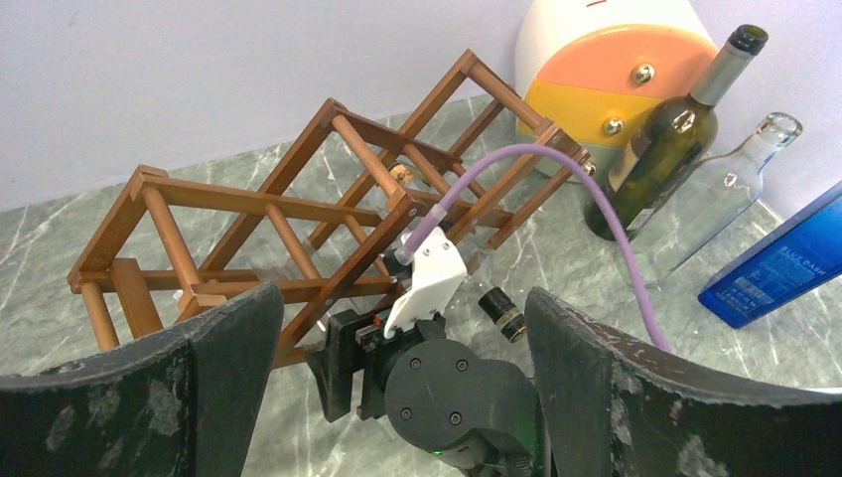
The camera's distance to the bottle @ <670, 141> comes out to forty-five centimetres.
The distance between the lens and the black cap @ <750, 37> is thirty-seven centimetres.
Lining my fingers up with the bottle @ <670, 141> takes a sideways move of twenty-seven centimetres to the right.
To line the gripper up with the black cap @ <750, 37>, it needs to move twenty-nine centimetres to the right.
